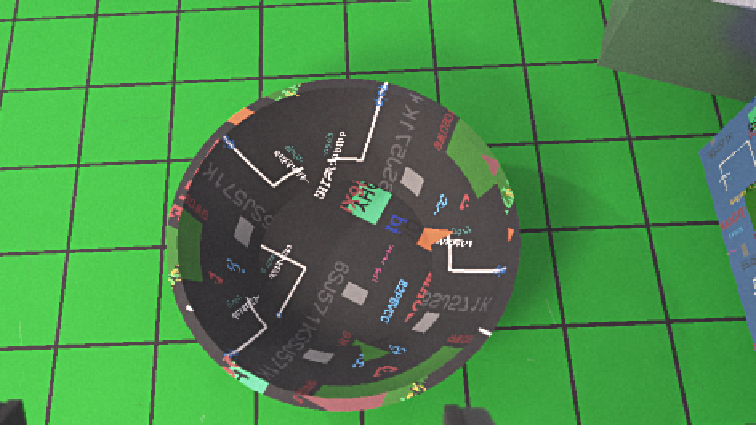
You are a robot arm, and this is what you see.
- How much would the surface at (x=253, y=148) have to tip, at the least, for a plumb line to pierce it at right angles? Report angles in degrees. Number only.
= 58
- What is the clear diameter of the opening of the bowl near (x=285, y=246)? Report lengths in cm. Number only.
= 12
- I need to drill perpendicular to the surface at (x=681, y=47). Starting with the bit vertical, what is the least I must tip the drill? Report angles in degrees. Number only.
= 90
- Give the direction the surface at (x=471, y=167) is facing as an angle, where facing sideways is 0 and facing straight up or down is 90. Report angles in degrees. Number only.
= 28
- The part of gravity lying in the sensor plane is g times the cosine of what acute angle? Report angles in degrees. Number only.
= 68
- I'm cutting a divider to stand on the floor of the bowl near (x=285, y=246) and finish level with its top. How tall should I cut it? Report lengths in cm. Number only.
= 4
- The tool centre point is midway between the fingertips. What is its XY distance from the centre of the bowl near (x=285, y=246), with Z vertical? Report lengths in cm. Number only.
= 8
